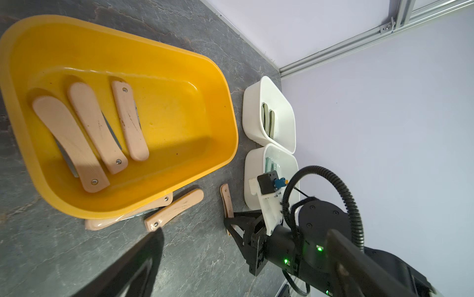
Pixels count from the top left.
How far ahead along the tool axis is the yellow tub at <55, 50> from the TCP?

Around 11.2 centimetres forward.

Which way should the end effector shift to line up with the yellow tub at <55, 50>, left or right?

Left, no doubt.

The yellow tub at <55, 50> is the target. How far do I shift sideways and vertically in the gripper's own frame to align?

The gripper should go 16.9 centimetres left and 9.3 centimetres up.

